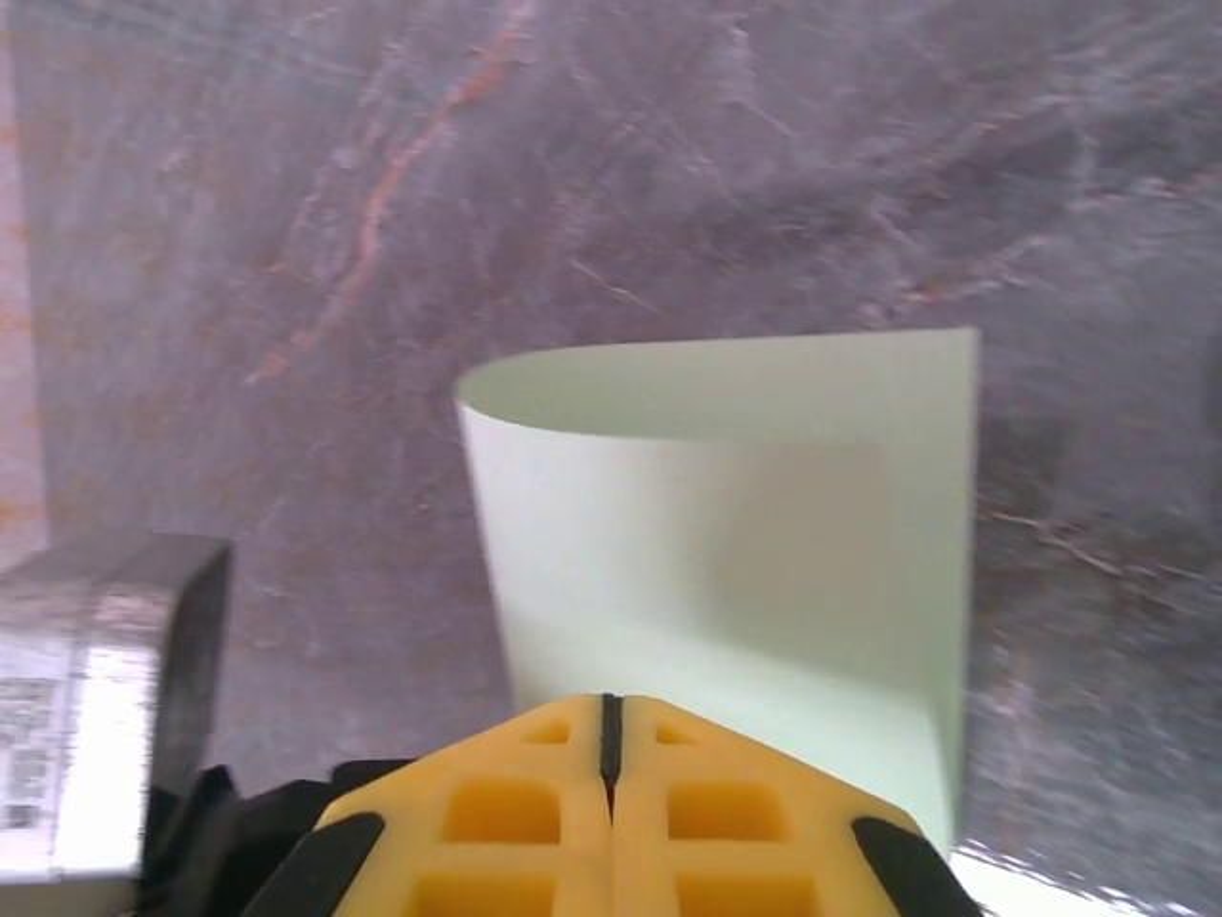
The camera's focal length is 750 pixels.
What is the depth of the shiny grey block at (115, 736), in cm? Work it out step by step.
Actual span ≈ 5.1 cm
Edge pixels: (115, 535), (115, 877)
Apparent span = 877 − 535 = 342 px
Depth = focal length × actual span ÷ apparent span = 750 × 5.1 ÷ 342 = 11.2 cm
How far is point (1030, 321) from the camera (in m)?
0.105
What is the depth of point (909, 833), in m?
0.061
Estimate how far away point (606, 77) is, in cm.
15.4
